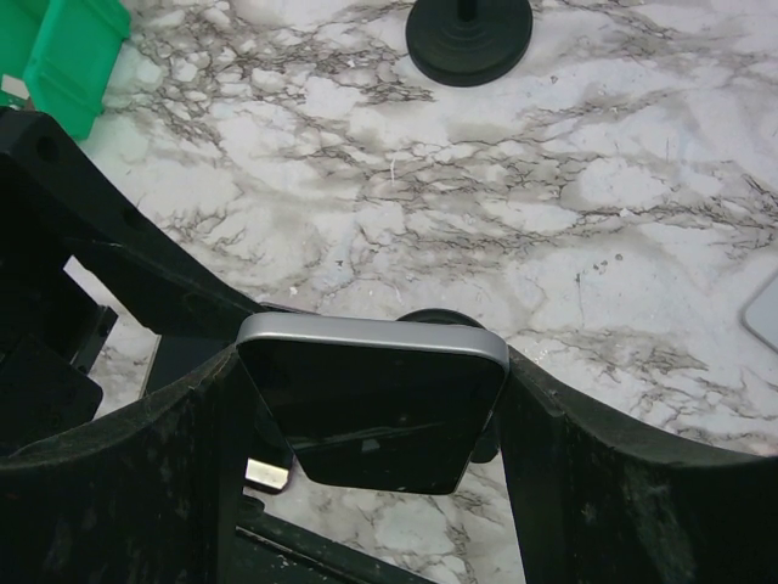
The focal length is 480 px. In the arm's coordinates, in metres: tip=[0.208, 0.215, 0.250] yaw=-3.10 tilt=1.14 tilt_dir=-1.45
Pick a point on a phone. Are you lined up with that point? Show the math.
Phone: pixel (382, 404)
Going straight down, the gripper lands at: (374, 358)
Offset right in the image: about 0.004 m
Offset up in the image: about -0.014 m
Image right, in the arm's axes = (cos(yaw), sin(yaw)) = (cos(-3.10), sin(-3.10)) = (-0.999, -0.042)
Image up, in the arm's axes = (-sin(yaw), cos(yaw)) = (0.042, -0.999)
Move = offset right * image right + offset up * image up = 0.004 * (-0.999, -0.042) + (-0.014) * (0.042, -0.999) = (-0.005, 0.014) m
New position = tip + move = (0.208, 0.215) + (-0.005, 0.014) = (0.203, 0.229) m
Distance to move = sqrt((-0.005)^2 + 0.014^2) = 0.015 m
Lined up (within 0.02 m)? 0.015 < 0.02, so yes
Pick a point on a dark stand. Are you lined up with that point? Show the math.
Dark stand: pixel (466, 43)
Going straight down, the gripper lands at: (374, 358)
Offset right in the image: about 0.037 m
Offset up in the image: about 0.298 m
Image right, in the arm's axes = (cos(yaw), sin(yaw)) = (cos(-3.10), sin(-3.10)) = (-0.999, -0.042)
Image up, in the arm's axes = (-sin(yaw), cos(yaw)) = (0.042, -0.999)
Move = offset right * image right + offset up * image up = 0.037 * (-0.999, -0.042) + 0.298 * (0.042, -0.999) = (-0.024, -0.299) m
New position = tip + move = (0.208, 0.215) + (-0.024, -0.299) = (0.184, -0.084) m
Distance to move = sqrt((-0.024)^2 + (-0.299)^2) = 0.300 m
Lined up (within 0.02 m)? 0.300 >= 0.02, so no
